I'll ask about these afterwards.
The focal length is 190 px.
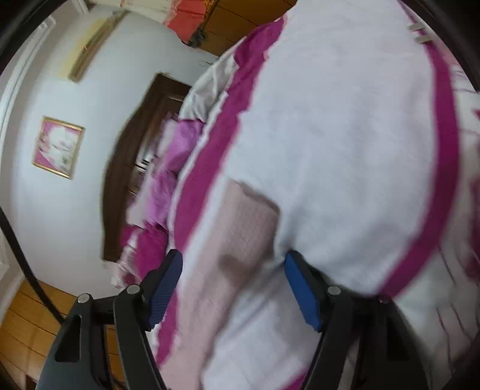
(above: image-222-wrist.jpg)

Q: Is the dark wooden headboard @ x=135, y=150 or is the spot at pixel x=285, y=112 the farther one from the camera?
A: dark wooden headboard @ x=135, y=150
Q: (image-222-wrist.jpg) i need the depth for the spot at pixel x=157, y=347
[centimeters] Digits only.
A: 42.2
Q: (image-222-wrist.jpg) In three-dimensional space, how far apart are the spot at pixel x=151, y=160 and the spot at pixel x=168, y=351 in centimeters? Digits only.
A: 156.7
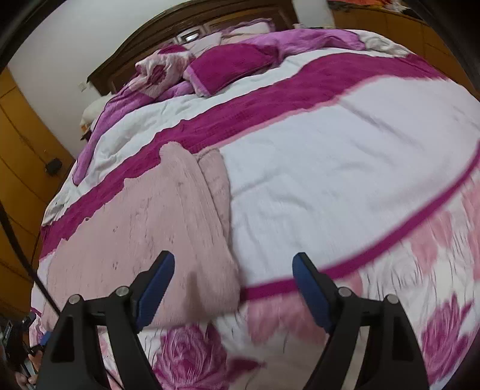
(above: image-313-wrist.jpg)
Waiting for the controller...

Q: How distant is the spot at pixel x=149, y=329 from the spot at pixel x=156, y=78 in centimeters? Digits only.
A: 64.3
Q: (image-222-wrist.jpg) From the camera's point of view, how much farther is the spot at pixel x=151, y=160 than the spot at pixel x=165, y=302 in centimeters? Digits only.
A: 146.5
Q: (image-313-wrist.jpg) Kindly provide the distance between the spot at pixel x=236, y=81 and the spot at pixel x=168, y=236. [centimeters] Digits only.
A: 41.6
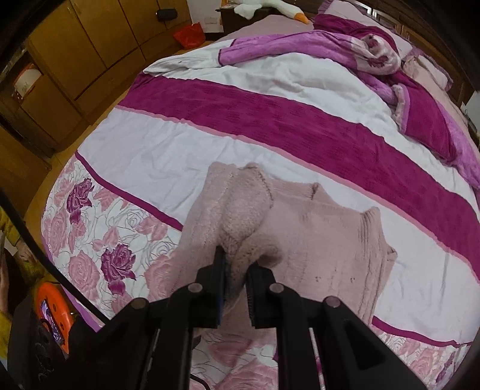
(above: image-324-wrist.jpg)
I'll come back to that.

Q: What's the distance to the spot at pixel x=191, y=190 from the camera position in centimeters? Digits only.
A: 30.0
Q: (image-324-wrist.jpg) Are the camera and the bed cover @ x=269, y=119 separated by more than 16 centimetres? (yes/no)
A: Yes.
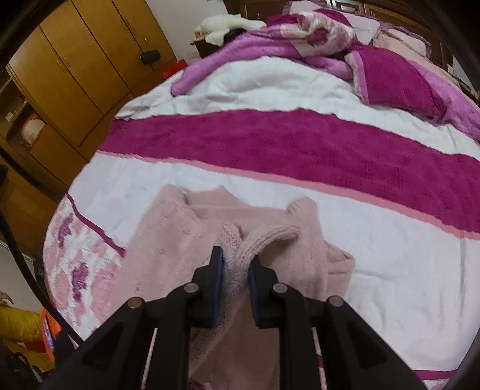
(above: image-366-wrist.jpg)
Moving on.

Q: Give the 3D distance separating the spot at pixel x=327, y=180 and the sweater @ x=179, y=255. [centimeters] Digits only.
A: 20.5
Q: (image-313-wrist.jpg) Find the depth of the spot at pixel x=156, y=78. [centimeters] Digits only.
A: 45.6
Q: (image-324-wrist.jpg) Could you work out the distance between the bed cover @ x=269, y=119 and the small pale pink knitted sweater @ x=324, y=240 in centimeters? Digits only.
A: 26.2
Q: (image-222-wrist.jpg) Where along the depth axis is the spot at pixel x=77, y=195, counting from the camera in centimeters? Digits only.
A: 147.8
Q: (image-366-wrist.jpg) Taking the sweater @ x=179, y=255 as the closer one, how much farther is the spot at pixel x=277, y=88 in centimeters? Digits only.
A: 18.3
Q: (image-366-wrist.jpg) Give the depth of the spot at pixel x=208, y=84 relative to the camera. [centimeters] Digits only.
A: 41.6
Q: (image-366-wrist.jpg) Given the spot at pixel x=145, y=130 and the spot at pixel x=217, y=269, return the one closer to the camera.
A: spot at pixel x=217, y=269
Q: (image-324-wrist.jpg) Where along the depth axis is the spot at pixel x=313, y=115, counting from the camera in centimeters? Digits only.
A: 34.9
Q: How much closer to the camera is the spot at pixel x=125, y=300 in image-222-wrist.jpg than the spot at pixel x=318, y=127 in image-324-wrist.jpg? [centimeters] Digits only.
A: 26.6
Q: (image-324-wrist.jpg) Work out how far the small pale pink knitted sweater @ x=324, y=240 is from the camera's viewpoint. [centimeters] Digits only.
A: 24.5
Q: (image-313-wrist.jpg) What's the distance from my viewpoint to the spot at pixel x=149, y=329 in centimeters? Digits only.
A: 13.7
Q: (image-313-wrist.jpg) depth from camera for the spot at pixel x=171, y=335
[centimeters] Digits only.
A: 12.9
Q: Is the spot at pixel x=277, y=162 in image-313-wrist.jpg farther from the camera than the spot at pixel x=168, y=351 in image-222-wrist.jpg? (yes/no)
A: No.
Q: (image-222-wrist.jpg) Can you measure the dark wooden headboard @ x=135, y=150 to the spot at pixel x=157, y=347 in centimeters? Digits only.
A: 163.0
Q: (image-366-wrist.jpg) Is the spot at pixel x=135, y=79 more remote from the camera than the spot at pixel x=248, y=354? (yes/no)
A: Yes.
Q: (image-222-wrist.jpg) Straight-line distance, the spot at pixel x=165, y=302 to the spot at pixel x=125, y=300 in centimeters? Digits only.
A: 2.4
